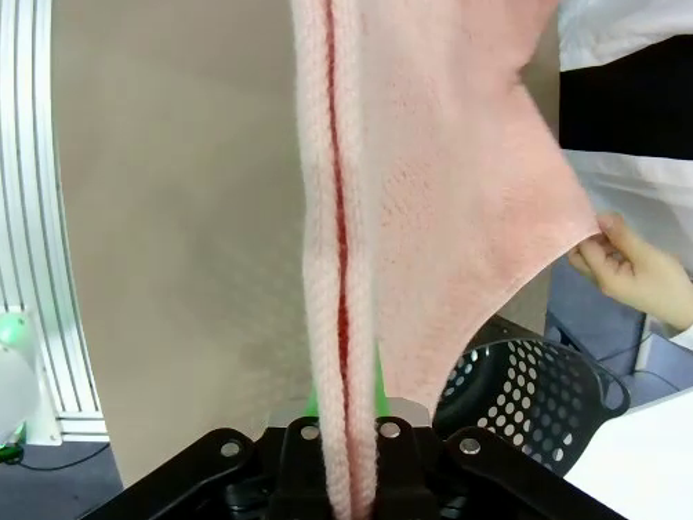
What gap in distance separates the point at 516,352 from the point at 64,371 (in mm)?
658

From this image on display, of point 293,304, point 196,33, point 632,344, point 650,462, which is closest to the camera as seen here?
point 196,33

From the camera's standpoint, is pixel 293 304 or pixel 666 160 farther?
pixel 293 304

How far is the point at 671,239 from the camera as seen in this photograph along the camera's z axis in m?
0.450

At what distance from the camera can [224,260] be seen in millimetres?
544

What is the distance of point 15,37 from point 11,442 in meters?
0.628

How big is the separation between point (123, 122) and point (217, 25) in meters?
0.144

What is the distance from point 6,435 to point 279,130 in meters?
0.560

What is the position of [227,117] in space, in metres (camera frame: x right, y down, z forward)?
(-0.126, -0.150, 0.503)

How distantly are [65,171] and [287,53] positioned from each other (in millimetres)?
276

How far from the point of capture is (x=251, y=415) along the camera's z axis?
604 mm

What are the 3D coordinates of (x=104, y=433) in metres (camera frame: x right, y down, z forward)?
(-0.391, 0.287, 0.714)

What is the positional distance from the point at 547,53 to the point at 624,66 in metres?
0.121

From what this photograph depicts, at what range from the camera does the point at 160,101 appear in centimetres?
48.4

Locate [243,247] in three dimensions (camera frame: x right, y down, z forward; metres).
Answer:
(-0.114, -0.013, 0.544)

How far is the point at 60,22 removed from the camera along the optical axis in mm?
436

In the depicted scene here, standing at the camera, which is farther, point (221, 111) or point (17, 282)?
point (17, 282)

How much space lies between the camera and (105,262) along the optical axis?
51.8cm

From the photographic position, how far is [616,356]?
1868 mm

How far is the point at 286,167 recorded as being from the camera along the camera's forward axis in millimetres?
529

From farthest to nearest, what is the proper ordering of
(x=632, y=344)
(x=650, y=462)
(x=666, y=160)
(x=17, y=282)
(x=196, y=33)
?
(x=632, y=344) > (x=650, y=462) > (x=17, y=282) > (x=196, y=33) > (x=666, y=160)

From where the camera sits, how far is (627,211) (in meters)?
0.504

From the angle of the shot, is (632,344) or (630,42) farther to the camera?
(632,344)
